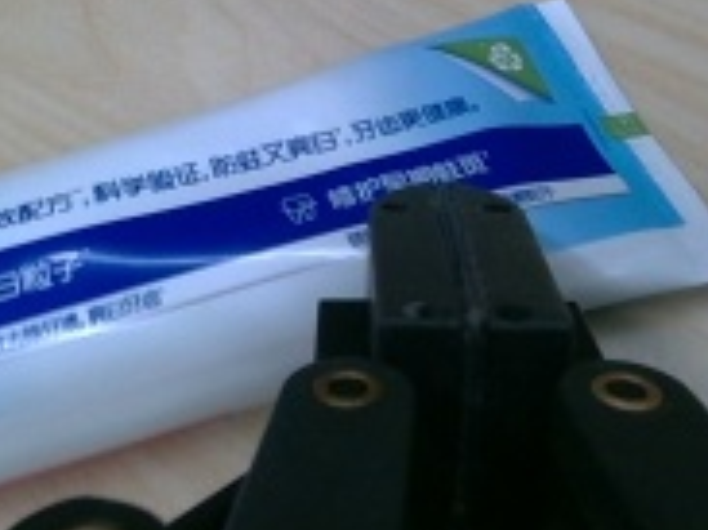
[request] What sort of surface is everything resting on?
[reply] A light, wood-grained surface
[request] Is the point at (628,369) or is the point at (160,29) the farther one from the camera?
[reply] the point at (160,29)
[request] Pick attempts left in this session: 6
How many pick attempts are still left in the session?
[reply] There are 6 pick attempts left.
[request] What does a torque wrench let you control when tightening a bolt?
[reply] How much turning force is applied
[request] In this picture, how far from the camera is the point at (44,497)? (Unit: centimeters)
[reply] 12.5 cm
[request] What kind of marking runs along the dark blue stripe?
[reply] White Chinese characters are printed along it, with a small white icon beside them.
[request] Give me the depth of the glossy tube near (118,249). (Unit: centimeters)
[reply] 11.1 cm
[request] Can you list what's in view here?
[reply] I can see a white and blue tube with Chinese writing, a black gripper and a pale wood-look surface.
